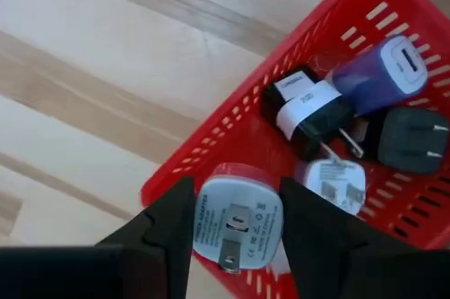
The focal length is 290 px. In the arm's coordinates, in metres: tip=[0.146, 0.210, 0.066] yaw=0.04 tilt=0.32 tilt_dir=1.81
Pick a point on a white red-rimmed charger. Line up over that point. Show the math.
White red-rimmed charger: at (236, 219)
Going straight down, the gripper lands at: (237, 189)
Offset right in the image ≈ -0.001 m
Offset up in the image ≈ -0.006 m
Image right, in the arm's axes = (cos(yaw), sin(yaw)) = (cos(0.04), sin(0.04)) = (0.999, 0.040)
Image up, in the arm's axes = (-sin(yaw), cos(yaw)) = (-0.040, 0.999)
Move = offset right × image right + offset up × image up = -0.001 × (0.999, 0.040) + (-0.006) × (-0.040, 0.999) = (-0.001, -0.006) m
Goal = tip + move = (0.146, 0.210) + (-0.001, -0.006) = (0.145, 0.204) m
Length of the move = √((-0.001)² + (-0.006)²) = 0.006 m
Lined up already (within 0.02 m)? 0.006 < 0.02, so yes
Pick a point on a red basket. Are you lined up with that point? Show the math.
Red basket: at (424, 206)
Going straight down, the gripper lands at: (237, 189)
Offset right in the image ≈ 0.094 m
Offset up in the image ≈ -0.017 m
Image right, in the arm's axes = (cos(yaw), sin(yaw)) = (cos(0.04), sin(0.04)) = (0.999, 0.040)
Image up, in the arm's axes = (-sin(yaw), cos(yaw)) = (-0.040, 0.999)
Move = offset right × image right + offset up × image up = 0.094 × (0.999, 0.040) + (-0.017) × (-0.040, 0.999) = (0.095, -0.013) m
Goal = tip + move = (0.146, 0.210) + (0.095, -0.013) = (0.241, 0.197) m
Length of the move = √(0.095² + (-0.013)²) = 0.096 m
Lined up (within 0.02 m)? 0.096 ≥ 0.02, so no
